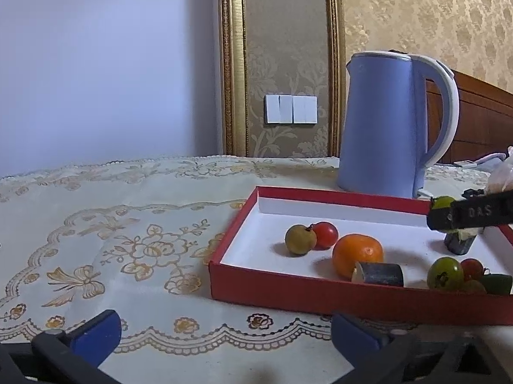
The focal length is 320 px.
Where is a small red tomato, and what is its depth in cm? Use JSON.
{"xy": [327, 233], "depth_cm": 30.3}
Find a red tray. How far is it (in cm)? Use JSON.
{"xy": [253, 270], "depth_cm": 22.4}
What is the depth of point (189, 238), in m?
0.349
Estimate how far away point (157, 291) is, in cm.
26.2
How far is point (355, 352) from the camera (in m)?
0.109
